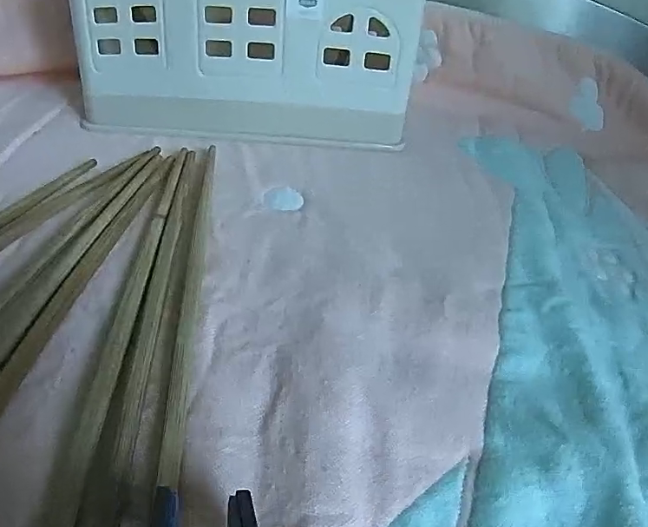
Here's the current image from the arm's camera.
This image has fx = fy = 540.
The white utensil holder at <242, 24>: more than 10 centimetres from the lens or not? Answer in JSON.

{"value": true}

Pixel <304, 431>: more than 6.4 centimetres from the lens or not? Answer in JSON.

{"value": true}

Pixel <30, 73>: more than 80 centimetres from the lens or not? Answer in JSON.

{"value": false}

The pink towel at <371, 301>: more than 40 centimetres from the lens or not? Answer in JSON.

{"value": false}

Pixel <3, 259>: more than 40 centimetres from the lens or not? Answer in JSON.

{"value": false}

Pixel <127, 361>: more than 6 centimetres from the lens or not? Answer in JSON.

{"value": true}

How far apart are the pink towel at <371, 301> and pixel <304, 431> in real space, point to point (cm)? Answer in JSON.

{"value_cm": 6.4}

